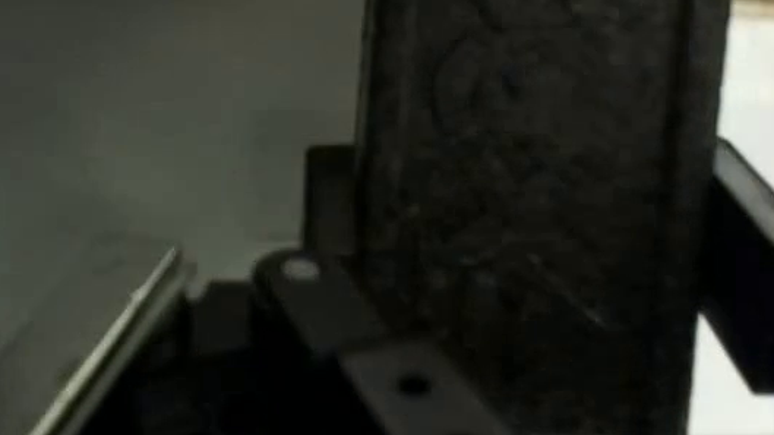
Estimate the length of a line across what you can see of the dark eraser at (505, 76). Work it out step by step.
True size ≈ 4.9 cm
Opposite edges: (361, 61), (720, 100)
Size in pixels = √((720 - 361)² + (100 - 61)²) = 361 px
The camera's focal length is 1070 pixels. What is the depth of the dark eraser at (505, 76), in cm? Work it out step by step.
Distance from the camera = focal length × true size / size in pixels = 1070 × 4.9 / 361 = 14.5 cm
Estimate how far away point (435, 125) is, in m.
0.147
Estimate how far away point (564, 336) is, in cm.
14.6
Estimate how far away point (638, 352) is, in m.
0.147
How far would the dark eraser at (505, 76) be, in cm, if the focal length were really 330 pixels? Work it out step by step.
Distance from the camera = focal length × true size / size in pixels = 330 × 4.9 / 361 = 4.5 cm
